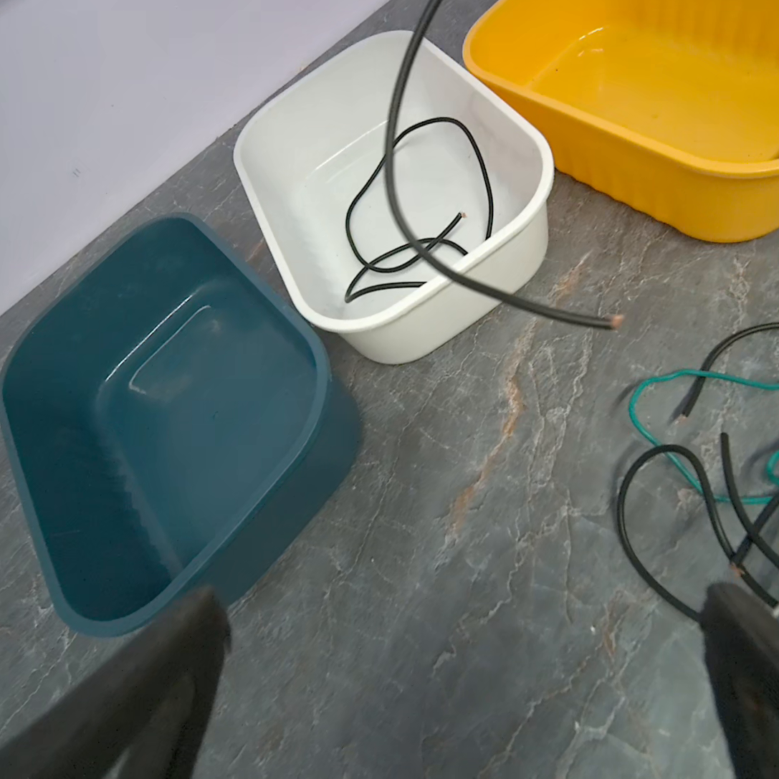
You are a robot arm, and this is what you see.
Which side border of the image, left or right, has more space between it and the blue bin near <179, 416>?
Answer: Right.
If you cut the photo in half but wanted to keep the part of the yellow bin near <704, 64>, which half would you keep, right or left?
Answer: Right.
